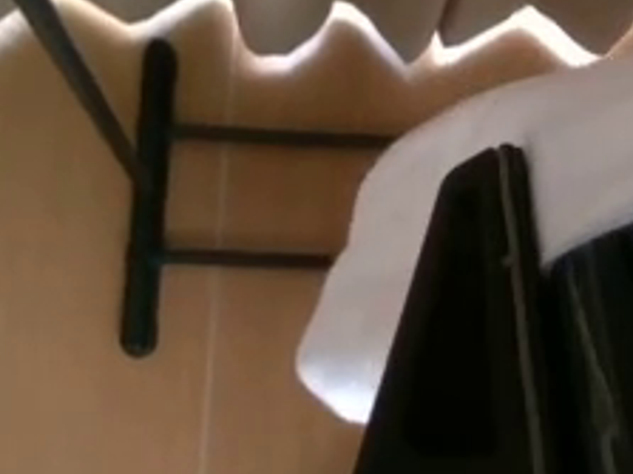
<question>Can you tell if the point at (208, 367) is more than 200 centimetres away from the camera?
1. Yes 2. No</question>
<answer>2</answer>
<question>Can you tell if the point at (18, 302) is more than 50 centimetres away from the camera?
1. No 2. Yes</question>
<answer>2</answer>
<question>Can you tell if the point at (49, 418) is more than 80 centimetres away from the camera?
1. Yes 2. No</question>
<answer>1</answer>
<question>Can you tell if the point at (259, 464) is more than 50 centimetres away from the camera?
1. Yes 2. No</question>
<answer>1</answer>
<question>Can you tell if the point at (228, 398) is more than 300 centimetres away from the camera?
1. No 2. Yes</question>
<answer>1</answer>
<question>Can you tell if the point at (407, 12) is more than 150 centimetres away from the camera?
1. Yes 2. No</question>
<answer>2</answer>
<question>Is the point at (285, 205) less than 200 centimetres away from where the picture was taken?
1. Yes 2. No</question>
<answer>1</answer>
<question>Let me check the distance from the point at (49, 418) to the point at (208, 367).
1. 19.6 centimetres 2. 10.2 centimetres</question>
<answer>1</answer>
